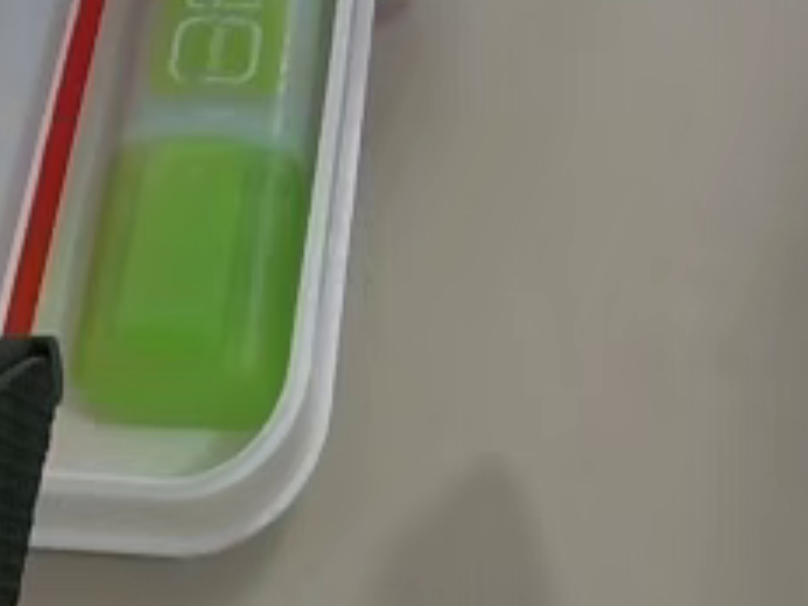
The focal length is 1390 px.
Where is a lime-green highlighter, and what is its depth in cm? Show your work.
Pixel: (201, 229)
Opposite edges: (135, 79), (318, 113)
Size in pixels = √((318 - 135)² + (113 - 79)²) = 186 px
Physical size ≈ 2.4 cm
Distance = focal length × physical size / size in pixels = 1390 × 2.4 / 186 = 17.9 cm
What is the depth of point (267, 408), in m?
0.16
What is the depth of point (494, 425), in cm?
17.6
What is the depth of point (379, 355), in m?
0.18
